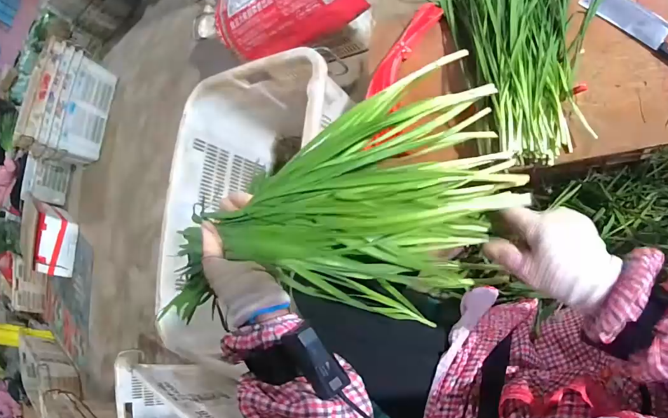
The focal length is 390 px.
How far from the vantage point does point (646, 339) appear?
254 millimetres

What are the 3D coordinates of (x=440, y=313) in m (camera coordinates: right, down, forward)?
(0.223, 0.233, 0.817)

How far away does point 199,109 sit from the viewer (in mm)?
996

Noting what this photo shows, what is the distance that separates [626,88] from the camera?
458 millimetres

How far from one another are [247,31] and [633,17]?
89.3cm

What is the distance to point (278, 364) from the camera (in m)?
0.348

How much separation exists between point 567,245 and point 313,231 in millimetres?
224

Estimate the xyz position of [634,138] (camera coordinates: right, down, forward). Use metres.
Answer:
(0.433, -0.090, 0.440)

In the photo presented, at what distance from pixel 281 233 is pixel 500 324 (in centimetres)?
33.4

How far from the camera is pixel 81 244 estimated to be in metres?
2.356

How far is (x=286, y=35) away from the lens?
94.9 centimetres

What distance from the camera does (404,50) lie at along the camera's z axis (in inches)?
26.89

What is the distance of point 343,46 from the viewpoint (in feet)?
3.426

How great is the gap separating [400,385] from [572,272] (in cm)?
34.1

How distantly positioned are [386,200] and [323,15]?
71.0 centimetres

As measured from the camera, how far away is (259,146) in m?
1.123

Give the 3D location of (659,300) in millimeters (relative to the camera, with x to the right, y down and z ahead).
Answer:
(263, 92, 239)
